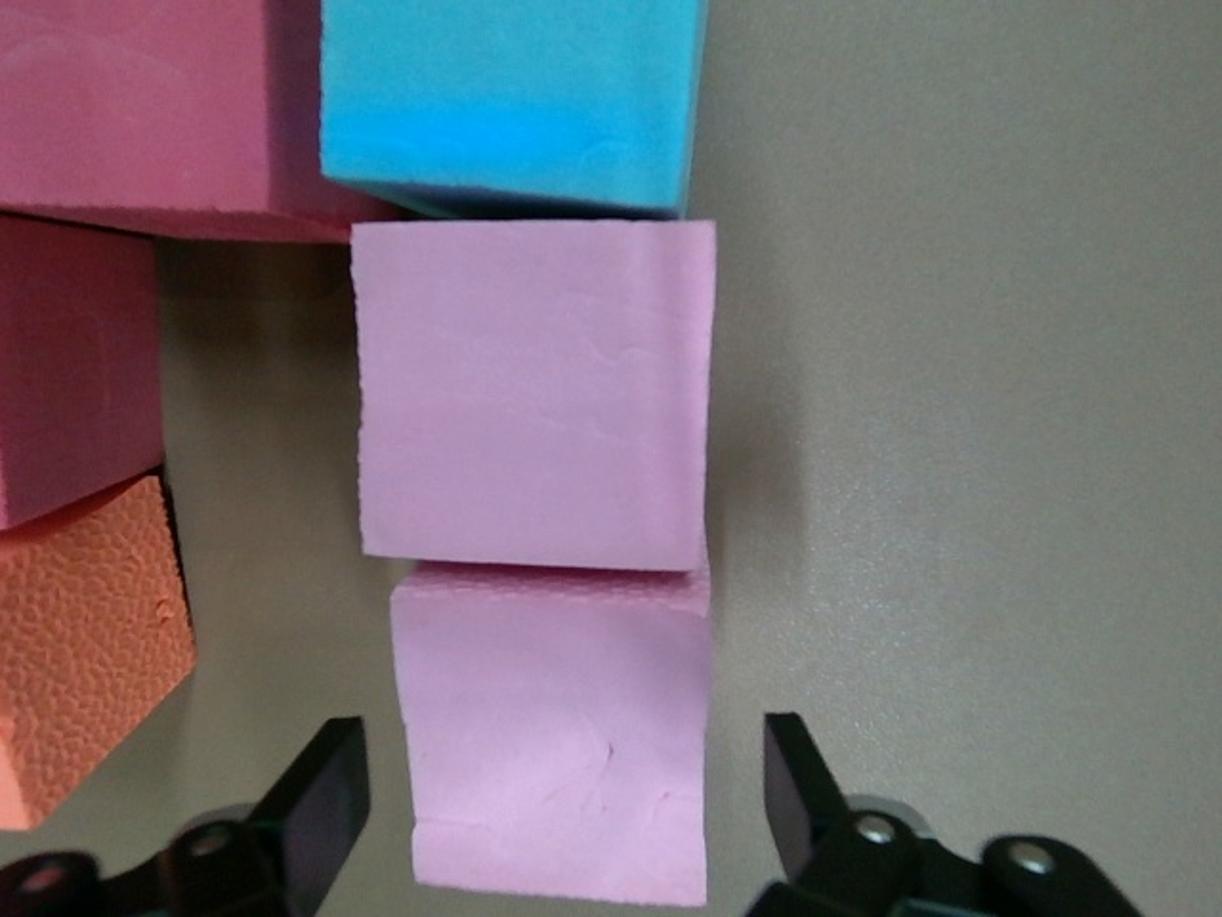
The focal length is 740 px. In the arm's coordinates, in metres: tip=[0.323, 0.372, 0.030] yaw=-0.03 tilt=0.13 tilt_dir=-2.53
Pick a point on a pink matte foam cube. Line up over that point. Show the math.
Pink matte foam cube: pixel (554, 686)
Going straight down, the gripper lands at: (566, 730)
Gap right in the picture ≈ 0.002 m
Gap up in the picture ≈ 0.022 m
Picture right, in the arm's axes = (cos(yaw), sin(yaw)) = (cos(-0.03), sin(-0.03)) = (1.000, -0.030)
Picture up, in the arm's axes = (-sin(yaw), cos(yaw)) = (0.030, 1.000)
Move = gap right · picture right + gap up · picture up = 0.002 · (1.000, -0.030) + 0.022 · (0.030, 1.000) = (0.003, 0.022) m
Target = tip + move = (0.323, 0.372) + (0.003, 0.022) = (0.326, 0.394) m
Length of the move = √(0.003² + 0.022²) = 0.022 m
Lined up before moving (within 0.02 m)? 0.022 ≥ 0.02, so no
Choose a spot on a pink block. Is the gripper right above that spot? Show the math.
Pink block: pixel (537, 352)
Going straight down, the gripper lands at: (566, 730)
Gap right in the picture ≈ 0.000 m
Gap up in the picture ≈ 0.084 m
Picture right, in the arm's axes = (cos(yaw), sin(yaw)) = (cos(-0.03), sin(-0.03)) = (1.000, -0.030)
Picture up, in the arm's axes = (-sin(yaw), cos(yaw)) = (0.030, 1.000)
Move = gap right · picture right + gap up · picture up = 0.000 · (1.000, -0.030) + 0.084 · (0.030, 1.000) = (0.003, 0.084) m
Target = tip + move = (0.323, 0.372) + (0.003, 0.084) = (0.326, 0.456) m
Length of the move = √(0.003² + 0.084²) = 0.084 m
Lined up (within 0.02 m)? 0.084 ≥ 0.02, so no
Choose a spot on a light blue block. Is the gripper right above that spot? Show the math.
Light blue block: pixel (464, 106)
Going straight down, the gripper lands at: (566, 730)
Gap right in the picture ≈ -0.010 m
Gap up in the picture ≈ 0.124 m
Picture right, in the arm's axes = (cos(yaw), sin(yaw)) = (cos(-0.03), sin(-0.03)) = (1.000, -0.030)
Picture up, in the arm's axes = (-sin(yaw), cos(yaw)) = (0.030, 1.000)
Move = gap right · picture right + gap up · picture up = -0.010 · (1.000, -0.030) + 0.124 · (0.030, 1.000) = (-0.006, 0.124) m
Target = tip + move = (0.323, 0.372) + (-0.006, 0.124) = (0.317, 0.496) m
Length of the move = √((-0.006)² + 0.124²) = 0.124 m
Lined up (within 0.02 m)? 0.124 ≥ 0.02, so no
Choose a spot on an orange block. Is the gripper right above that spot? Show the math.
Orange block: pixel (96, 625)
Going straight down, the gripper lands at: (566, 730)
Gap right in the picture ≈ -0.112 m
Gap up in the picture ≈ 0.020 m
Picture right, in the arm's axes = (cos(yaw), sin(yaw)) = (cos(-0.03), sin(-0.03)) = (1.000, -0.030)
Picture up, in the arm's axes = (-sin(yaw), cos(yaw)) = (0.030, 1.000)
Move = gap right · picture right + gap up · picture up = -0.112 · (1.000, -0.030) + 0.020 · (0.030, 1.000) = (-0.111, 0.023) m
Target = tip + move = (0.323, 0.372) + (-0.111, 0.023) = (0.212, 0.395) m
Length of the move = √((-0.111)² + 0.023²) = 0.113 m
Lined up (within 0.02 m)? 0.113 ≥ 0.02, so no
